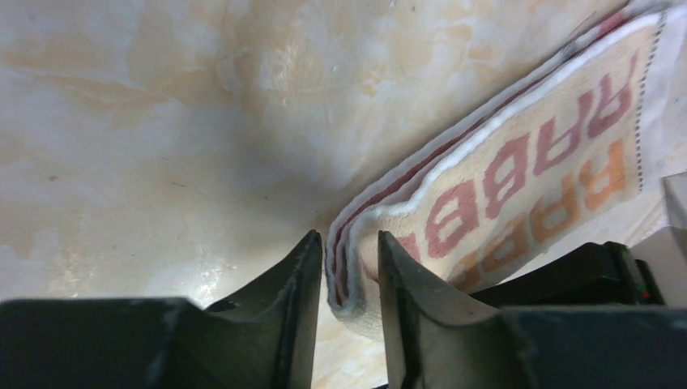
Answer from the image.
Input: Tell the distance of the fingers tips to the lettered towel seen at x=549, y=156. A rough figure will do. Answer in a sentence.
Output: The gap is 13 cm.
